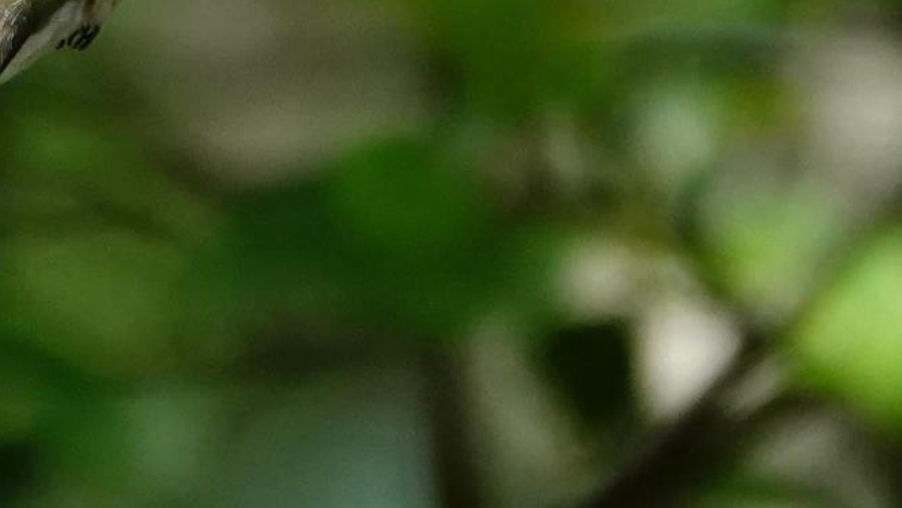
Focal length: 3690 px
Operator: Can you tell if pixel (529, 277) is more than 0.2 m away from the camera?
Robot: Yep.
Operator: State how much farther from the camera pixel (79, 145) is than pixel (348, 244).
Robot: 0.10 m.
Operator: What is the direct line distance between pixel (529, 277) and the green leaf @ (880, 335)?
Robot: 0.04 m.
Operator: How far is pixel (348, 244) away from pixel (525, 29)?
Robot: 0.04 m.
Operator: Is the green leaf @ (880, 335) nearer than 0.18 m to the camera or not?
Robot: Nope.
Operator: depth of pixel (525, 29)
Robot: 0.45 m.
